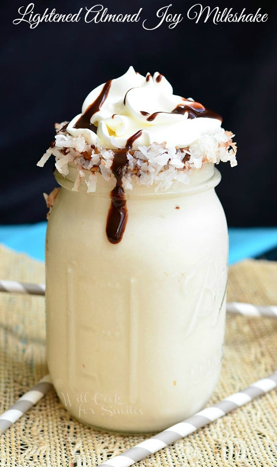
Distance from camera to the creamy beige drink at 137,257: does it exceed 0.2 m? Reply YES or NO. YES
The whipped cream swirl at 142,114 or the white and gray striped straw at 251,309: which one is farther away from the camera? the white and gray striped straw
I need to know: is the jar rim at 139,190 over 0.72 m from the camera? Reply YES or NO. NO
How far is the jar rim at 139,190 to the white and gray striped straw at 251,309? roughly 0.132 m
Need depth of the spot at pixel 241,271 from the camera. roughly 0.605 m
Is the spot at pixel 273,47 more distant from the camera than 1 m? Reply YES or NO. NO
